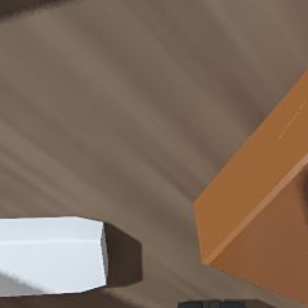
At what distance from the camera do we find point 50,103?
0.079m

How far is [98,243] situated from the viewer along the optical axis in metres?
0.089

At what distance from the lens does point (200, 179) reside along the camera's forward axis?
0.293 feet

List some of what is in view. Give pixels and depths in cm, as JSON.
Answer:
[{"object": "plug", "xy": [4, 258], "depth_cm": 9.0}]

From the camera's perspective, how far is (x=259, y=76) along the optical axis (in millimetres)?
76

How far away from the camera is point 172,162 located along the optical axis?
8.7cm

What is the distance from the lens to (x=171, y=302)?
113mm

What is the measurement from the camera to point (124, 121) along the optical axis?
0.081 metres
